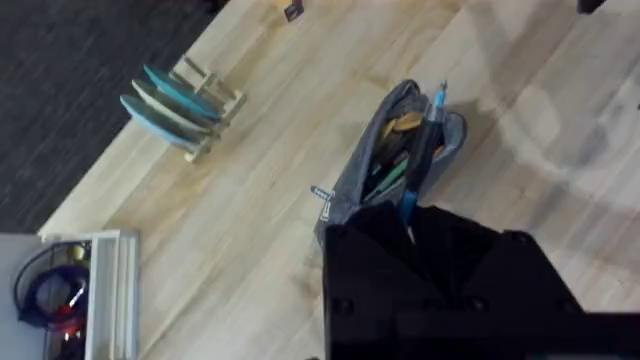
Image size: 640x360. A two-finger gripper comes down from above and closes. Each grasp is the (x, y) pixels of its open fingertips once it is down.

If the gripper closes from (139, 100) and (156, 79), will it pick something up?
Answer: No

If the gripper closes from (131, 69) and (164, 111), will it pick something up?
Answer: No

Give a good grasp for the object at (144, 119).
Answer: [[140, 130], [160, 67]]

